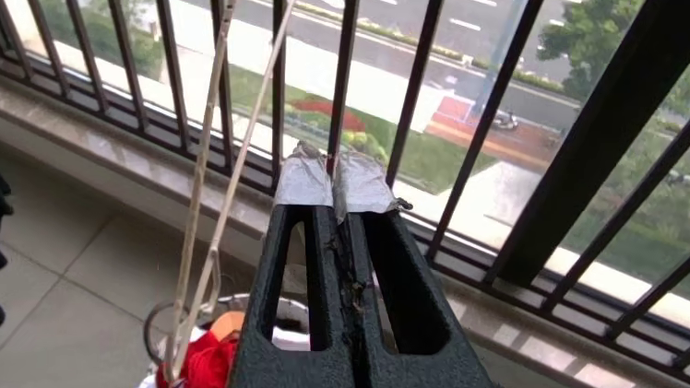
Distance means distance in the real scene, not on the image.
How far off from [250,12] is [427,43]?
0.32m

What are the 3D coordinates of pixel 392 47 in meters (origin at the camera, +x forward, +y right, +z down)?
(0.965, 0.072, -0.233)

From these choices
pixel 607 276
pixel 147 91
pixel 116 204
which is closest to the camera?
pixel 607 276

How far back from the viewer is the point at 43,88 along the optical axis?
1495 millimetres

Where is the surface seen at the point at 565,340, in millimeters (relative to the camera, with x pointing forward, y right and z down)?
(1261, 435, 293)

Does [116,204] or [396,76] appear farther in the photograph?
[116,204]

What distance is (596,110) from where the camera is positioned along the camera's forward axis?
888 millimetres

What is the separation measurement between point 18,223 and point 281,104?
951mm

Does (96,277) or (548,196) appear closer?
(548,196)

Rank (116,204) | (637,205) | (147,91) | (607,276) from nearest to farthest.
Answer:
(637,205) < (607,276) < (147,91) < (116,204)

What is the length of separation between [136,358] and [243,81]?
2.435 ft

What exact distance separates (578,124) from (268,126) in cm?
61.6

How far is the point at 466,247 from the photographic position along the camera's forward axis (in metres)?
1.31

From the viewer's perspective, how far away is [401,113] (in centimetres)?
104.3

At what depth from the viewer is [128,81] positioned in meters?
1.31

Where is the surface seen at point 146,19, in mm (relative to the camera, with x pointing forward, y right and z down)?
(1181, -404, -354)

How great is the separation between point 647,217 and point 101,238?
1301mm

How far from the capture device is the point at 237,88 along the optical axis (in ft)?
4.01

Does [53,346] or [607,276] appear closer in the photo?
[607,276]

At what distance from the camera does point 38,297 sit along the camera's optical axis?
150.9 centimetres

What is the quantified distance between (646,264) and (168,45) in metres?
0.97

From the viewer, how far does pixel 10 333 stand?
1450 millimetres

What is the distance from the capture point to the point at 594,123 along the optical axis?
91.3cm
